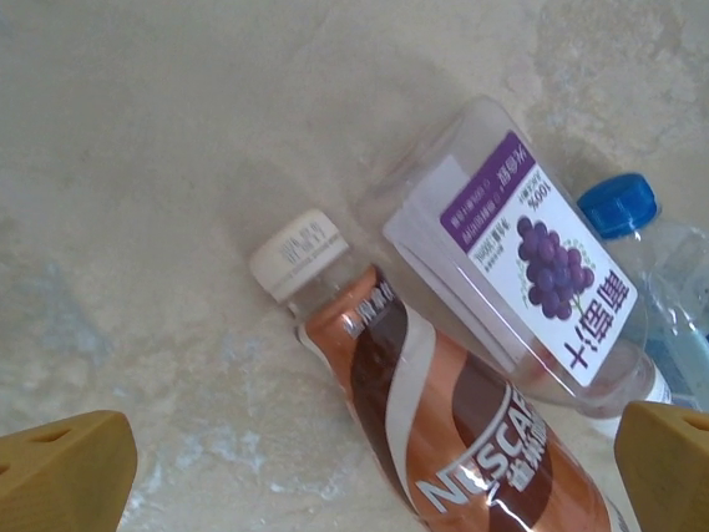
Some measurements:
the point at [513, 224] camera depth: 18.0 cm
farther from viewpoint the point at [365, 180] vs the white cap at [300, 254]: the point at [365, 180]
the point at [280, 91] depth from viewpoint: 18.8 cm
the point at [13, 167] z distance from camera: 15.0 cm
